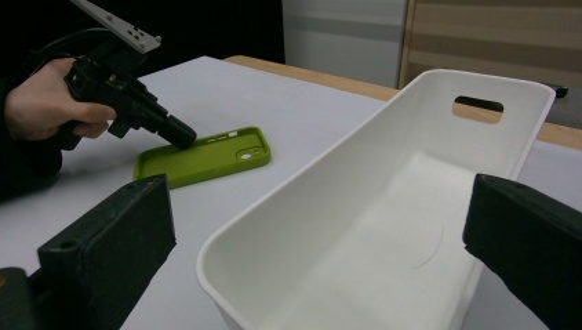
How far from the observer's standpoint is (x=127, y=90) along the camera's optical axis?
13.35 inches

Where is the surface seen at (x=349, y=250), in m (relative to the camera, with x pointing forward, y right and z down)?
(0.233, 0.046, 0.066)

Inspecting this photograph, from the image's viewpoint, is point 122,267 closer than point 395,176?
Yes

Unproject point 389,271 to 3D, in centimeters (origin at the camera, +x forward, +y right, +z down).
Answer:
(21.6, 7.1, 7.6)

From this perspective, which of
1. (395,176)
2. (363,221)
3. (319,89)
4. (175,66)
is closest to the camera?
(363,221)

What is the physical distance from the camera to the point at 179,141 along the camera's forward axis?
364mm

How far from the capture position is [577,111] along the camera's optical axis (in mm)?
1544

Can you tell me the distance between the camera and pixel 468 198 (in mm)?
269

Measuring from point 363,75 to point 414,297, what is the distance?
154.9cm

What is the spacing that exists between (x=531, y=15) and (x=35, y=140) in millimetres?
1454

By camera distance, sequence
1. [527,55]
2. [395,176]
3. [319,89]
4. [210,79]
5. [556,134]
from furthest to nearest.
1. [527,55]
2. [210,79]
3. [319,89]
4. [556,134]
5. [395,176]

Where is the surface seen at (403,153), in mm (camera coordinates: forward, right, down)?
(297, 111, -11)

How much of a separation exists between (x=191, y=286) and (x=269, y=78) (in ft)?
1.420

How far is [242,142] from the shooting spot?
0.377m

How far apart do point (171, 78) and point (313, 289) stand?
560 mm

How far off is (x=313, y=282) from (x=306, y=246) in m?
0.031

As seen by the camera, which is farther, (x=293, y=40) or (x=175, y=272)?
(x=293, y=40)

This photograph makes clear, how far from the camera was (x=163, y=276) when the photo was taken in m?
0.230

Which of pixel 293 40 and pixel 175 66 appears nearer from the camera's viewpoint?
pixel 175 66

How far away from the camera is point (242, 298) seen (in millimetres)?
163

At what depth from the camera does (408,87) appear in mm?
252

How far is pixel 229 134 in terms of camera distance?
38.7 cm

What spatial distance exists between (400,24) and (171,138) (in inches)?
52.25
